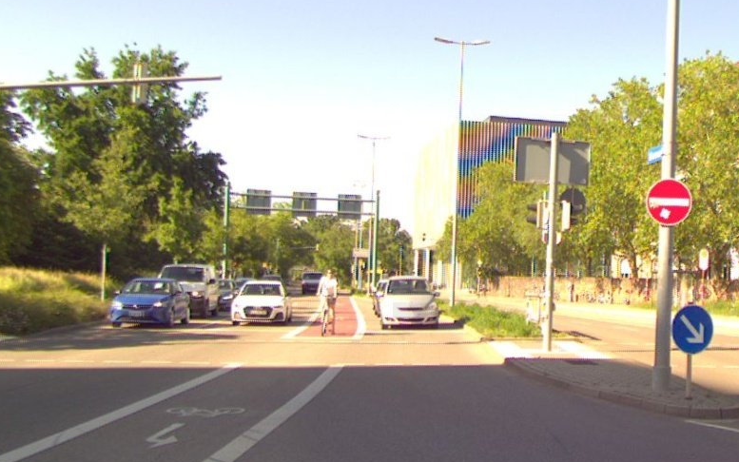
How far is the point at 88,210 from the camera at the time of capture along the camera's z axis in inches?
1301

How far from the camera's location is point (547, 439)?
8625 mm

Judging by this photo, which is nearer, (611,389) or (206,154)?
(611,389)

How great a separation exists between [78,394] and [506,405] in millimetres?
5473

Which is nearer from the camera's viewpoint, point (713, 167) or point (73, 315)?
point (73, 315)

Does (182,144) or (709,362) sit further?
(182,144)

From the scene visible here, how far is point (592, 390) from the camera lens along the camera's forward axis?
12393 millimetres

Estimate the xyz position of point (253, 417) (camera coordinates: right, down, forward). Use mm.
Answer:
(-1243, 1960, 10349)

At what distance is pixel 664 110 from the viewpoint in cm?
6859

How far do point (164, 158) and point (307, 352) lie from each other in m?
58.4

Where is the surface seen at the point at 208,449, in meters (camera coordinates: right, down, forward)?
(-1.40, 1.85, 8.42)

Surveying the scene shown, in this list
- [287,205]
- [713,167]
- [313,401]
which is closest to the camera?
[313,401]

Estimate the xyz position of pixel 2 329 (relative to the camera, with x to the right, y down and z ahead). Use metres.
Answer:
(-8.89, 2.36, 24.02)

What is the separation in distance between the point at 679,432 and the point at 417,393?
13.6 ft

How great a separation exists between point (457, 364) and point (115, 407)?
6.85 m

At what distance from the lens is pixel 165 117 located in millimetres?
74493

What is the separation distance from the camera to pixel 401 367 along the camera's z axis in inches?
631

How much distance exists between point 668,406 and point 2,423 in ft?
23.8

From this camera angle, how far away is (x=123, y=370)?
51.1ft

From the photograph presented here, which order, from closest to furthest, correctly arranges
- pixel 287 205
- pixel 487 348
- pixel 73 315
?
pixel 487 348
pixel 73 315
pixel 287 205

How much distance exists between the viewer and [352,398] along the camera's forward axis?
38.9 feet

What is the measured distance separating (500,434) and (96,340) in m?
15.1

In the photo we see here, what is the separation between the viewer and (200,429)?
9571 mm
